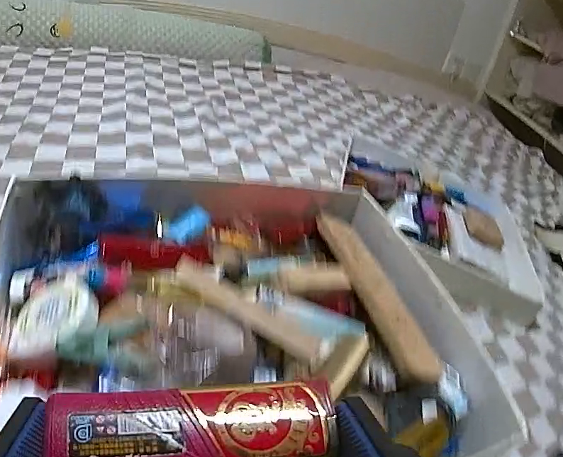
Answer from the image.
How far is the red lighter at (189,431) from where the picture was taken?
9.5 cm
How far is the white box at (491,370) from where the picture was taken?
26.4 cm
In this picture, how far from the camera is the spot at pixel (34,414)?
8.3 cm
Let me know whether the spot at pixel (422,138) is farther from the camera than 200 cm. Return a boolean.
false
Tell me how far it is between the white box at (491,370) and the red lighter at (189,431).
24.2 cm
So how much further back is the spot at pixel (534,282) than the spot at pixel (480,413), then?
28.4 cm
Which sits in front relative to the camera, the spot at pixel (361,219) or the spot at pixel (18,258)?
the spot at pixel (18,258)
Find the distance between the spot at pixel (368,377) and the camera.
25.8 cm
